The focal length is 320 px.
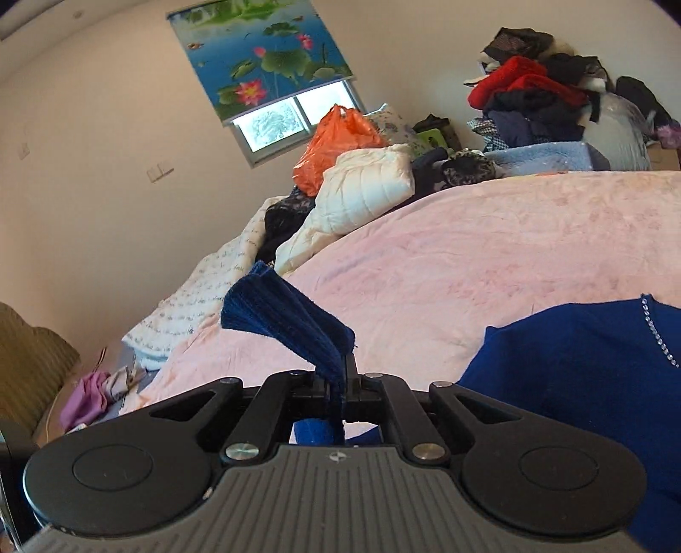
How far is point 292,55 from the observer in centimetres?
199.9

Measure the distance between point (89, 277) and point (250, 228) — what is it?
1371 millimetres

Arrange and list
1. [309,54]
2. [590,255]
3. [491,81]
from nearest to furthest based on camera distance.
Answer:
[590,255], [491,81], [309,54]

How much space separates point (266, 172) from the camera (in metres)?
2.089

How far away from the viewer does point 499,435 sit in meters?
0.057

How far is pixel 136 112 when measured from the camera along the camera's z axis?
1.561 metres

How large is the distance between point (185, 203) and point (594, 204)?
208.2cm

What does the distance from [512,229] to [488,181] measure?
0.312 m

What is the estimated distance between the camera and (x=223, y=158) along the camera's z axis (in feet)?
6.325

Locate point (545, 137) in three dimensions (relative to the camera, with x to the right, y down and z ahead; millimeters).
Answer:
(1047, -743, 1217)

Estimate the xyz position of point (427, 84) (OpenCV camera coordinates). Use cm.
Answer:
(78.1, -173.9, 227.0)

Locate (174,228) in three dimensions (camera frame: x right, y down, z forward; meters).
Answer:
(-1.061, -0.365, 1.842)

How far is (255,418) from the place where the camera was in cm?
6.8

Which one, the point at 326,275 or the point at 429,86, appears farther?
the point at 429,86

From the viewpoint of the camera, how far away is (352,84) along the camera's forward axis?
229.7 centimetres

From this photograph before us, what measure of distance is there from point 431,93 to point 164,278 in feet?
8.453

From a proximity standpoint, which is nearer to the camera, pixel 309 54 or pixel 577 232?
pixel 577 232

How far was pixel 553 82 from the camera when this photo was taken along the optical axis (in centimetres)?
108.3

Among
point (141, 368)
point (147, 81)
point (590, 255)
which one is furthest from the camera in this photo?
point (147, 81)

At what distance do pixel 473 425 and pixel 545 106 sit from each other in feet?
5.703

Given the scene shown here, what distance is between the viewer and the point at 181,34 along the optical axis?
155.4cm

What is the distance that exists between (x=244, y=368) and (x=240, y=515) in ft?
1.510

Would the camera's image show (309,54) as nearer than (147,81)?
No
